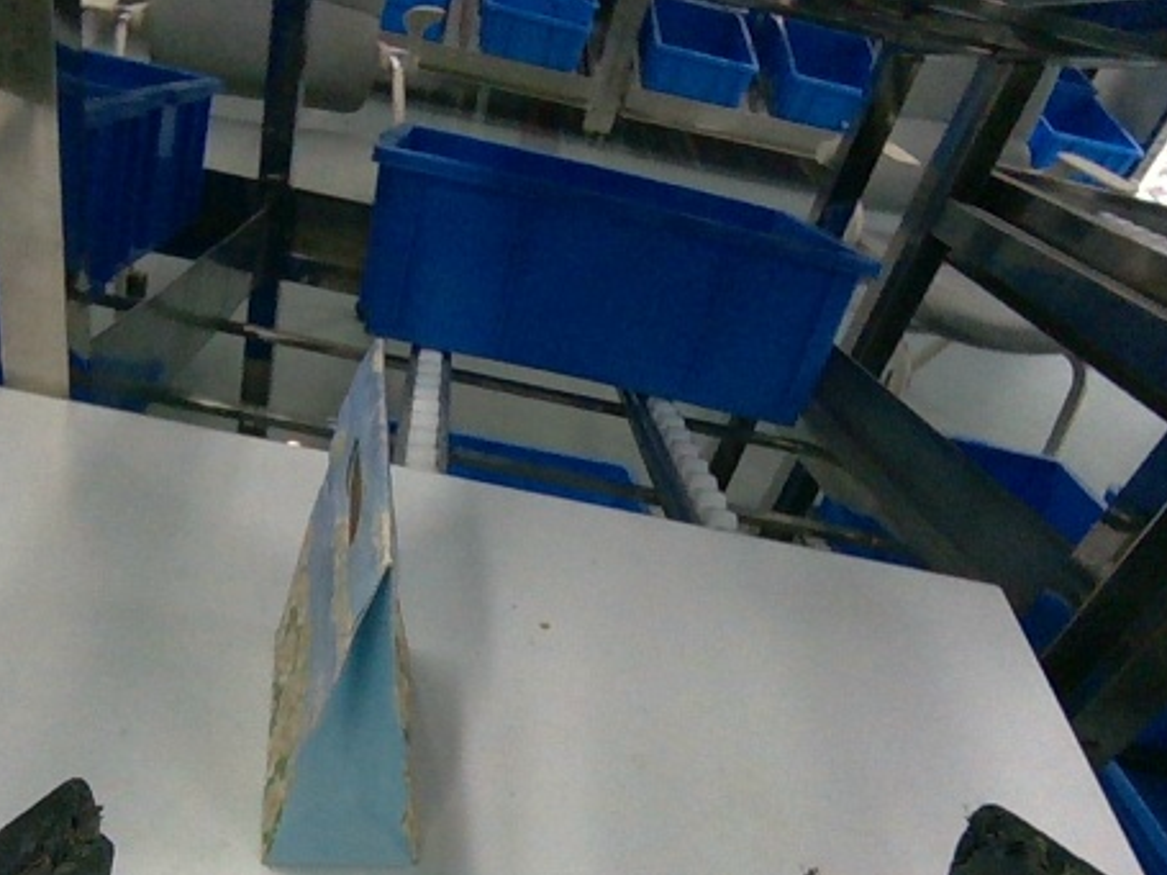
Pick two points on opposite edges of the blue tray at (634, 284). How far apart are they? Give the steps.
True size ~ 43.4 cm
Opposite edges: (373, 224), (835, 330)
Apparent size = sqrt((835 - 373)**2 + (330 - 224)**2) = 474 px
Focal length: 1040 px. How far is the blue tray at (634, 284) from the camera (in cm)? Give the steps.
Distance = focal length * true size / apparent size = 1040 * 43.4 / 474 = 95.2 cm
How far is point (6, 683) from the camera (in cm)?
42.3
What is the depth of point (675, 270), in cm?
93.1
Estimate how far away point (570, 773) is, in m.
0.443
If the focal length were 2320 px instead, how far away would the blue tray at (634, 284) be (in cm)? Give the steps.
Distance = focal length * true size / apparent size = 2320 * 43.4 / 474 = 212.4 cm
